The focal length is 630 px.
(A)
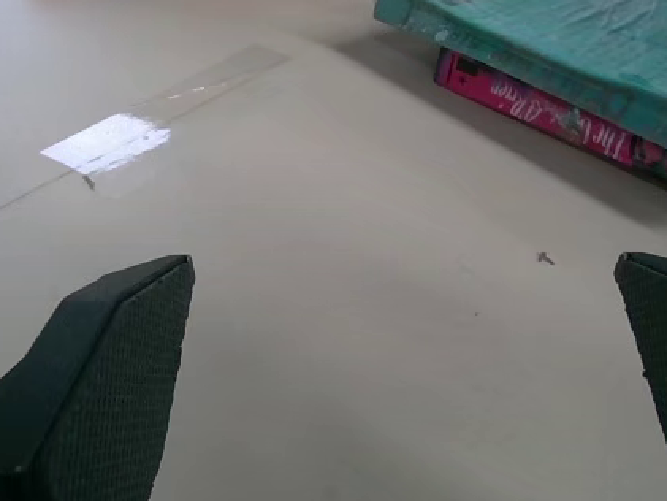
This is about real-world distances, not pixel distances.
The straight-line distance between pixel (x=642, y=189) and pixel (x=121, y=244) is 24.6 cm.
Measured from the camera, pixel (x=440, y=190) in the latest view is 29.1 cm away.
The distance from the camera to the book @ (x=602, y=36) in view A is 33.1 cm.
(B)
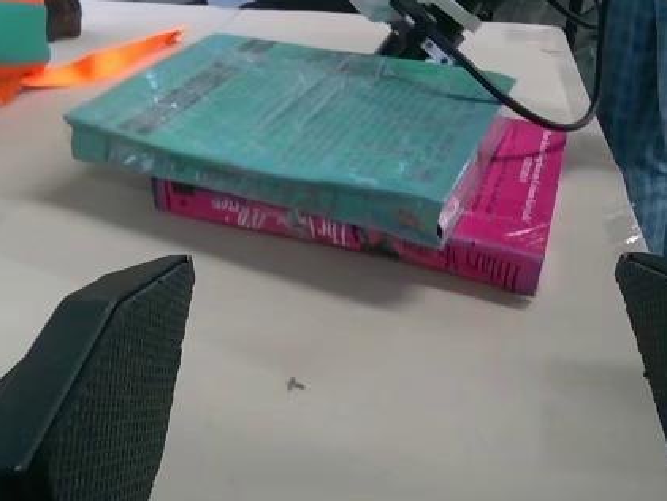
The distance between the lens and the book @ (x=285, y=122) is 35.3 cm.
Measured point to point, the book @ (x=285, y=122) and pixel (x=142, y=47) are 30.5 cm apart.
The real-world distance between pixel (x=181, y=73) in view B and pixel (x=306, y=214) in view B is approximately 15.8 cm.
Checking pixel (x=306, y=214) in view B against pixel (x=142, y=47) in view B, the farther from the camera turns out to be pixel (x=142, y=47) in view B.
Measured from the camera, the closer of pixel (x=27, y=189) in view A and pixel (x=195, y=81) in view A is pixel (x=27, y=189) in view A.
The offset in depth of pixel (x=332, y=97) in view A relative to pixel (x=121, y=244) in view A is 10.3 cm.
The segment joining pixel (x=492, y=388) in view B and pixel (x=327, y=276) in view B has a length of 9.9 cm.
